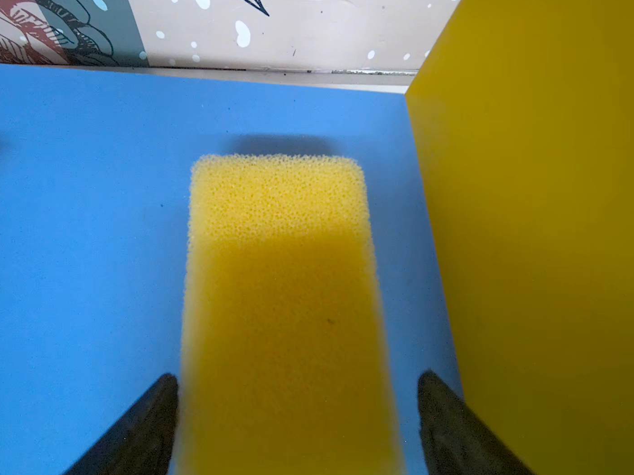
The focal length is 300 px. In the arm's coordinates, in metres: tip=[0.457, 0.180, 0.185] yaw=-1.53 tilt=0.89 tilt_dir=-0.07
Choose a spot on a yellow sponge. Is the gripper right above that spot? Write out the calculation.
Yellow sponge: at (287, 412)
Going straight down, the gripper lands at: (301, 388)
Error right in the picture ~ -0.004 m
Error up in the picture ~ -0.007 m
Picture right, in the arm's axes = (cos(yaw), sin(yaw)) = (cos(-1.53), sin(-1.53)) = (0.041, -0.999)
Picture up, in the arm's axes = (-sin(yaw), cos(yaw)) = (0.999, 0.041)
Move = error right * picture right + error up * picture up = -0.004 * (0.041, -0.999) + (-0.007) * (0.999, 0.041) = (-0.007, 0.004) m
New position = tip + move = (0.457, 0.180) + (-0.007, 0.004) = (0.450, 0.184) m
Distance to move = sqrt((-0.007)**2 + 0.004**2) = 0.008 m
Lined up (within 0.02 m)? 0.008 < 0.02, so yes
